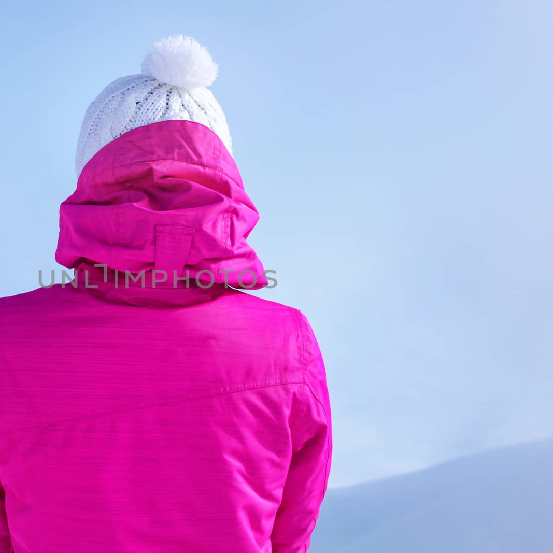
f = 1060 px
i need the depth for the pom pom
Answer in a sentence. The camera is separated from the pom pom by 1.41m.
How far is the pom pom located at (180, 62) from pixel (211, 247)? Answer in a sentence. The straight-line distance between the pom pom located at (180, 62) and pixel (211, 247) is 0.28m.
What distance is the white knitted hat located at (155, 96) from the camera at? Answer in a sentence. As far as I can tell, the white knitted hat located at (155, 96) is 1.41m from the camera.
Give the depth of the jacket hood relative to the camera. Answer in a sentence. The jacket hood is at a depth of 1.28m.
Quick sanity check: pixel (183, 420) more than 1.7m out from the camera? no
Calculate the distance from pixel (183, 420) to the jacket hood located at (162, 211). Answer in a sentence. The distance of pixel (183, 420) from the jacket hood located at (162, 211) is about 0.26m.
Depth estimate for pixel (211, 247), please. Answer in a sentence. Pixel (211, 247) lies at roughly 1.29m from the camera.
